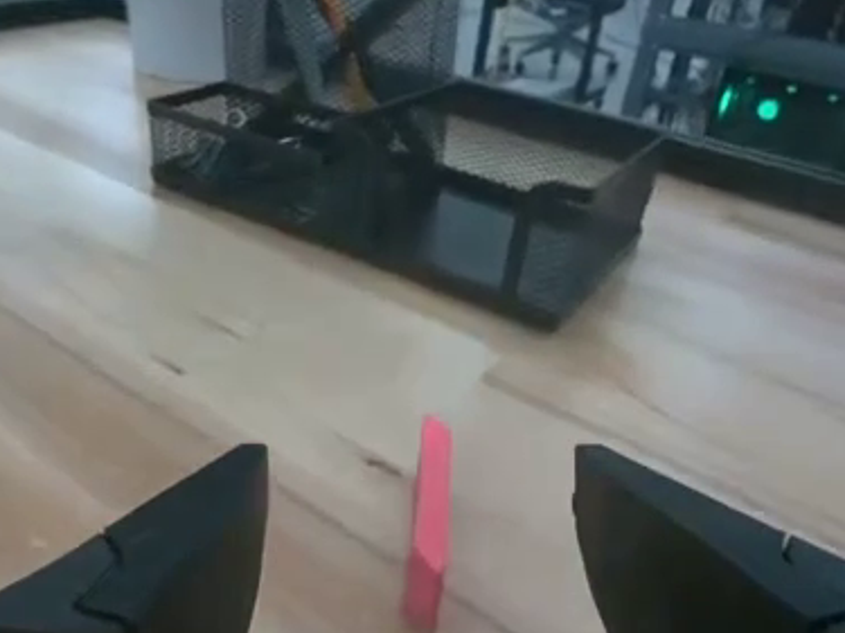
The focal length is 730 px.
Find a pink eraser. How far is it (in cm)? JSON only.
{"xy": [427, 566], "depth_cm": 15.0}
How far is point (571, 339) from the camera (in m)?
0.260
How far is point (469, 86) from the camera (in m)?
0.463
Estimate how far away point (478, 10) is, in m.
3.267
